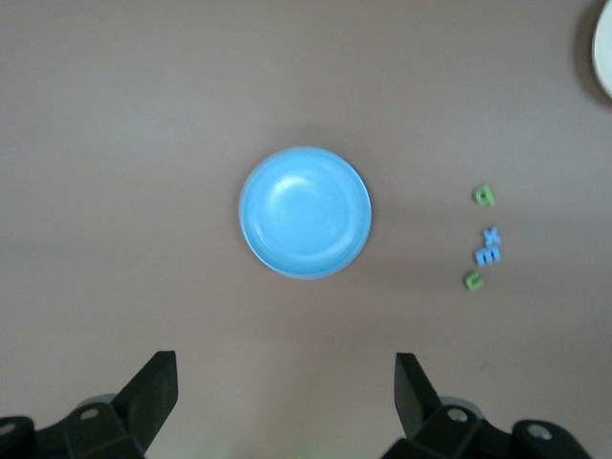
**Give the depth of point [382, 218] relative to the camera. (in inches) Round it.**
It's 23 inches away.

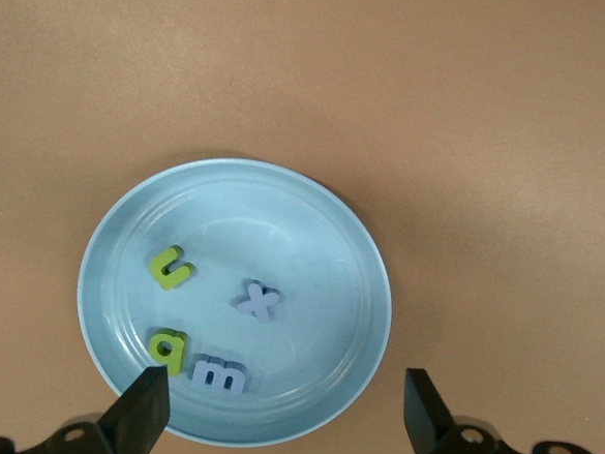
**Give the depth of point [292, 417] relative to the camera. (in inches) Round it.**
It's 11 inches away.

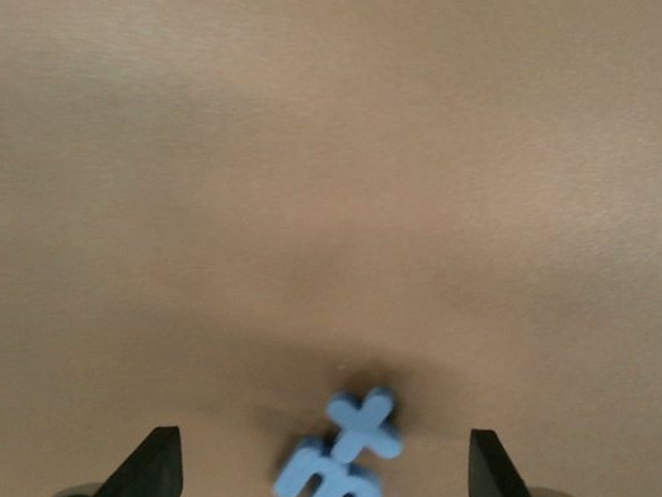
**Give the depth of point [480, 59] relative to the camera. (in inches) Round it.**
It's 6 inches away.

